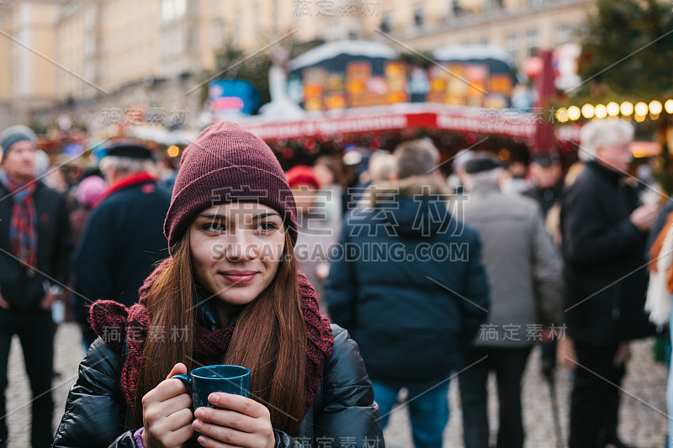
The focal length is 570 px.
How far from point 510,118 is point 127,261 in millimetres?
2177

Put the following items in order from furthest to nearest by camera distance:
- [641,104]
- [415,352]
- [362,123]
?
1. [362,123]
2. [641,104]
3. [415,352]

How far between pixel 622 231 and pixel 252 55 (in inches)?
86.4

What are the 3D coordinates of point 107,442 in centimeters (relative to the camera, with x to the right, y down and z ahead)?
(-48, 46, 120)

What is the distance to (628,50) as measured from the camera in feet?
17.8

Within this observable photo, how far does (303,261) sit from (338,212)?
2.15m

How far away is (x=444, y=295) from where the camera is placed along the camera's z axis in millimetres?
2645

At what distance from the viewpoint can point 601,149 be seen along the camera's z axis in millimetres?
3258

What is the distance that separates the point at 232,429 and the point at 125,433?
27 cm

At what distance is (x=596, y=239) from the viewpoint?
3.20 metres

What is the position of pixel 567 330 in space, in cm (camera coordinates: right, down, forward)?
(135, 63, 334)

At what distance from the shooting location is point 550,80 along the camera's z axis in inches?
290

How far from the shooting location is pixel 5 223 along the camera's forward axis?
3.24 meters

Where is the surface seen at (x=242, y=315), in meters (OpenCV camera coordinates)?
(-0.21, 0.21, 1.29)

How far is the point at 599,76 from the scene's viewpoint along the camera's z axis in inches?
234

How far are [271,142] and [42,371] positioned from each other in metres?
10.3

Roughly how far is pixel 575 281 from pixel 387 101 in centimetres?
1484

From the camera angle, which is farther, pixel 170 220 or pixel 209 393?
pixel 170 220

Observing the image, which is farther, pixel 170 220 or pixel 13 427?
pixel 13 427

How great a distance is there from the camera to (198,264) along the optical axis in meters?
1.30

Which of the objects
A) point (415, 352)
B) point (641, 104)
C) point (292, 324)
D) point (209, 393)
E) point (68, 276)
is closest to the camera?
point (209, 393)

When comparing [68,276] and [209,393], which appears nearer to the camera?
[209,393]

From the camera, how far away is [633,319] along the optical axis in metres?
3.20
